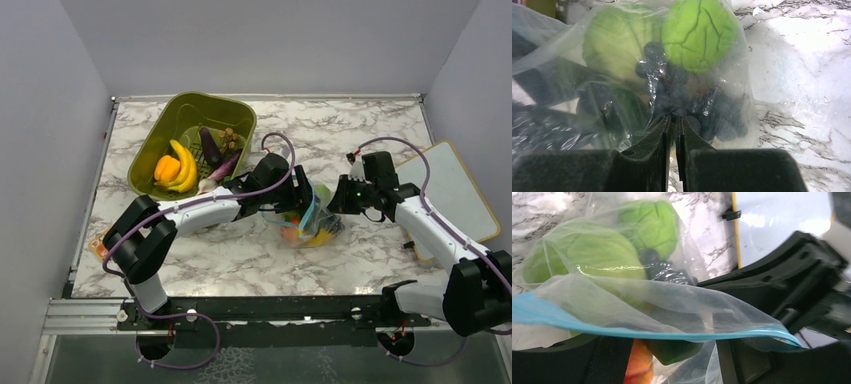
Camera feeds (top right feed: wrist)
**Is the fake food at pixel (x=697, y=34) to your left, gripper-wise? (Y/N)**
N

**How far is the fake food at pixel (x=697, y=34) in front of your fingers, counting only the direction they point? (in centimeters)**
I'd say 5.7 cm.

